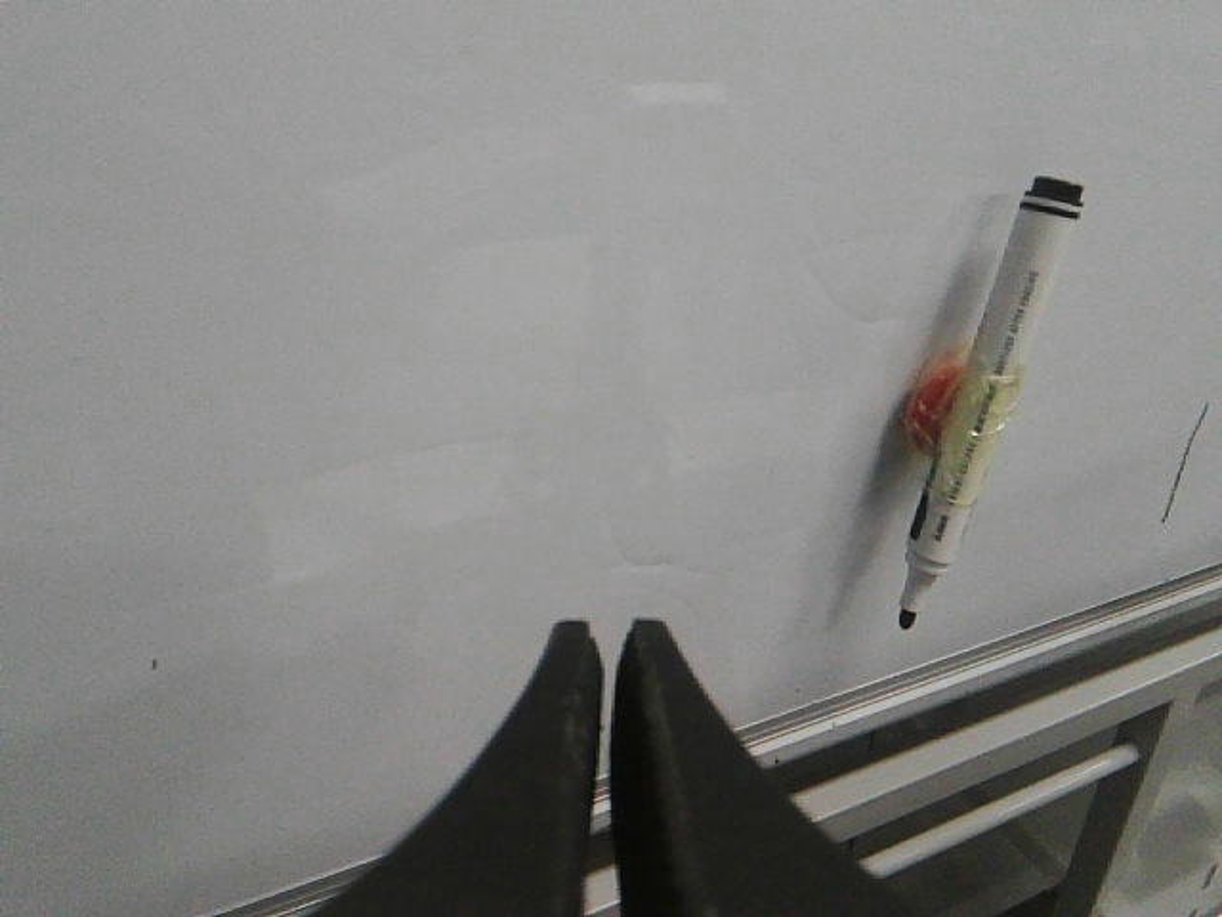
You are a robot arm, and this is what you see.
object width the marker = 0.6 inches.
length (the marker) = 5.4 inches.
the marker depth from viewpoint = 9.9 inches.
